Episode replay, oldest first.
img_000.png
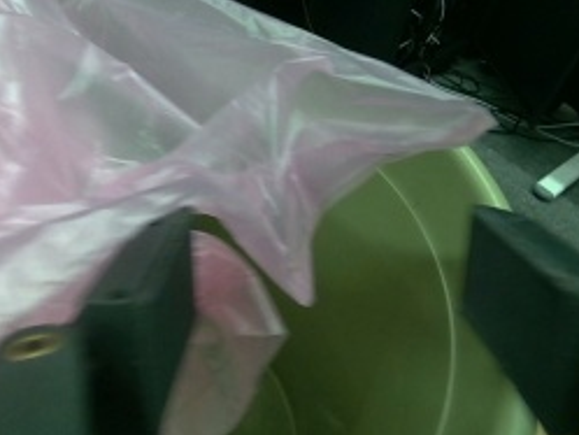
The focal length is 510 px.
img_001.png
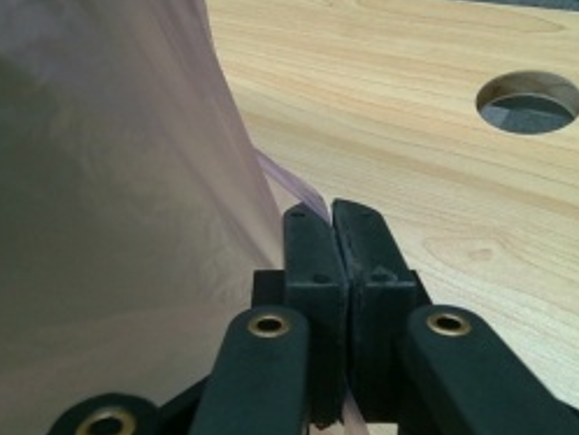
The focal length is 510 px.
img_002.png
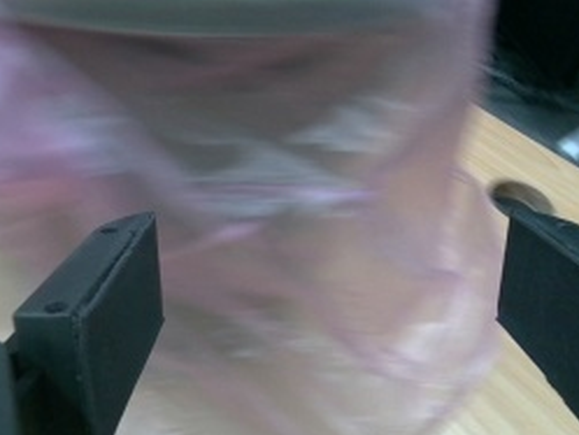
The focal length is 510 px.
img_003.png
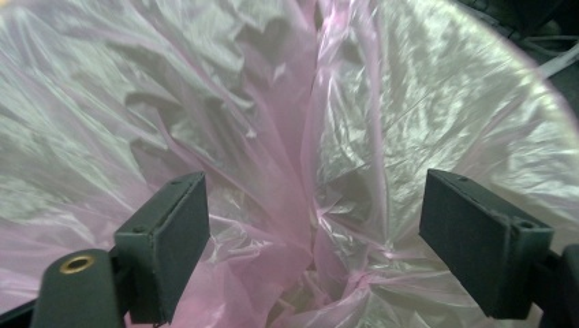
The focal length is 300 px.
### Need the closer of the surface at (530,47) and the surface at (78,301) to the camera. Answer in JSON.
{"result": "surface at (78,301)"}

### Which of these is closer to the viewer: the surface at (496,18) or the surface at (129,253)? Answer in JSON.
{"result": "surface at (129,253)"}

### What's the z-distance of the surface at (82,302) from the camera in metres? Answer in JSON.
{"result_m": 0.049}

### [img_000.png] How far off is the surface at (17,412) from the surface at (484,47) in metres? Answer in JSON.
{"result_m": 2.062}

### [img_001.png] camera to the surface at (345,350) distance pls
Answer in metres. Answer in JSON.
{"result_m": 0.082}

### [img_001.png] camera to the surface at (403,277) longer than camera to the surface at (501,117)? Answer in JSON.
{"result": false}

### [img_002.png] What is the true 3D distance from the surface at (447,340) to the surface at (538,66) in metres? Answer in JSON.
{"result_m": 1.710}

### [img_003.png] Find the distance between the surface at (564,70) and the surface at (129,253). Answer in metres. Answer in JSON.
{"result_m": 2.004}

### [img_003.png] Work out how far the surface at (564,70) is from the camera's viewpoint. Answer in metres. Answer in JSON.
{"result_m": 1.435}

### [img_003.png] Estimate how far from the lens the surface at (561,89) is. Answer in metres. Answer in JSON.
{"result_m": 1.377}

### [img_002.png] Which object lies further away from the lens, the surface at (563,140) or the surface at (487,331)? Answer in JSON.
{"result": "surface at (563,140)"}

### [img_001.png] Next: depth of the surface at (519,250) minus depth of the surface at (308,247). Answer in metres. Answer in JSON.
{"result_m": 0.112}

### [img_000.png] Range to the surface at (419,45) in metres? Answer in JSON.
{"result_m": 1.746}

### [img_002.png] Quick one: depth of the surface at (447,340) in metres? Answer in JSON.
{"result_m": 0.282}

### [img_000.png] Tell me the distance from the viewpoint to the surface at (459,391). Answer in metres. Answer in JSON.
{"result_m": 0.145}

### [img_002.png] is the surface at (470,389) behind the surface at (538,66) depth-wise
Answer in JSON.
{"result": false}

